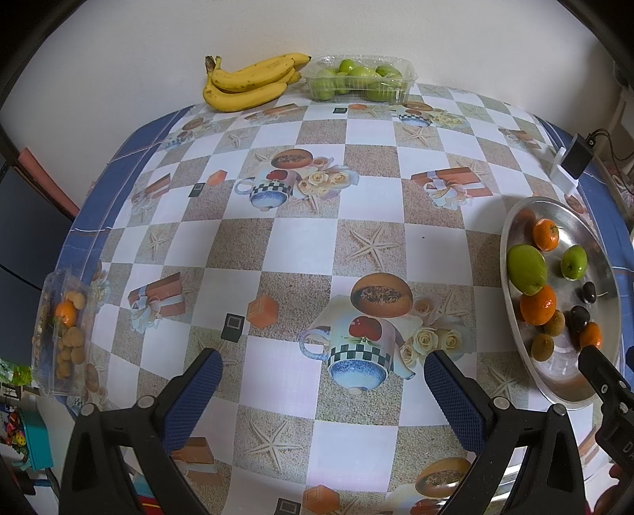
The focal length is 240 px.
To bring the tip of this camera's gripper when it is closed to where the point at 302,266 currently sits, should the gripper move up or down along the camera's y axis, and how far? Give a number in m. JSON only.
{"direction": "up", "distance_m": 0.046}

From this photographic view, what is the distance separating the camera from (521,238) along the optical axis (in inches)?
7.91

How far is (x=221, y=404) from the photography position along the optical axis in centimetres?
18.4

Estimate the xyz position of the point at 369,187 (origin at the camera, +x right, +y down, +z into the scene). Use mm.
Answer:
(52, -101, 250)

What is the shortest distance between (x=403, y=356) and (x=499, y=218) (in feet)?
0.64

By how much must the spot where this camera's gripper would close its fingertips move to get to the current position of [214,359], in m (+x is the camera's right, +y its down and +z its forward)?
(-0.047, 0.000, -0.035)

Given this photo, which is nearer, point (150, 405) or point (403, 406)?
point (150, 405)

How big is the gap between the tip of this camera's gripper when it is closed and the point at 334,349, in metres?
0.07

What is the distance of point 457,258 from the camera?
0.21 metres

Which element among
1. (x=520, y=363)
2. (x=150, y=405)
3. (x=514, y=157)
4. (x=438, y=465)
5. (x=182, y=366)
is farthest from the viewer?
(x=514, y=157)

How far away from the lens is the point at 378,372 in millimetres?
181

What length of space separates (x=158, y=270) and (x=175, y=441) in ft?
0.82

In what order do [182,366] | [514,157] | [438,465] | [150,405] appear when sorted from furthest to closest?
[514,157], [182,366], [438,465], [150,405]

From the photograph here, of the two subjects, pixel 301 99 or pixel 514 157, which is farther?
pixel 301 99

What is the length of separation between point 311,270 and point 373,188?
0.381 feet

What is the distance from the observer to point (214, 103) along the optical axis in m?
0.35

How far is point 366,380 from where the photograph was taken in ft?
0.59

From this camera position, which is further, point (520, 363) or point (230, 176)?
point (230, 176)

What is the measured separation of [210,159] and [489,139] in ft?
1.44

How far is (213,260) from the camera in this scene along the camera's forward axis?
0.24m

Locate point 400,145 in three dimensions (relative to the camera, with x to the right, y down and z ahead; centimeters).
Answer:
(10.2, -17.3, 27.2)

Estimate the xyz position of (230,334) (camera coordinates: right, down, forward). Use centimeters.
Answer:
(-8.3, 5.0, 20.8)

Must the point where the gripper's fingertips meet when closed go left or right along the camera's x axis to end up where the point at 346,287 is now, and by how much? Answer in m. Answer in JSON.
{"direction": "right", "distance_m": 0.023}

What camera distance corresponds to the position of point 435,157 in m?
0.26

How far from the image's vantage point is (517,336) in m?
0.14

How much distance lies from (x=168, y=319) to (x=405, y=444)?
257 mm

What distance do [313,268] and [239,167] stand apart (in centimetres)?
18.8
